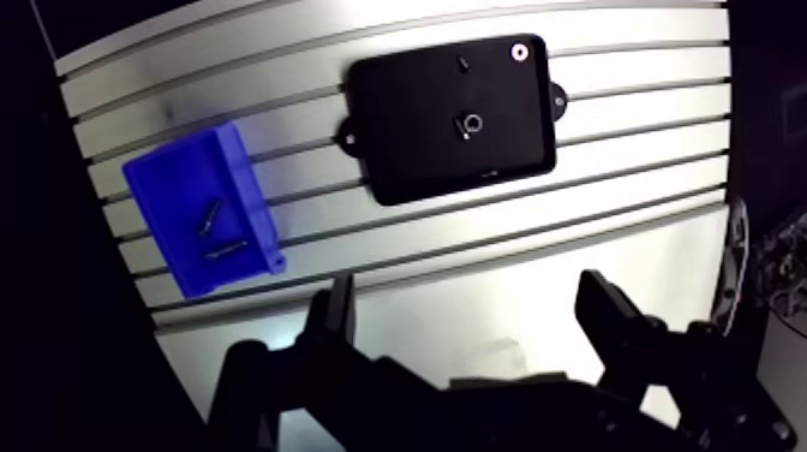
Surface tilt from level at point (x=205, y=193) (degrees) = 1
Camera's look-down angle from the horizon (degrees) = 66
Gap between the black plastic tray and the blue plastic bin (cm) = 8.8
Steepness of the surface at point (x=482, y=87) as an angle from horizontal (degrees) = 1
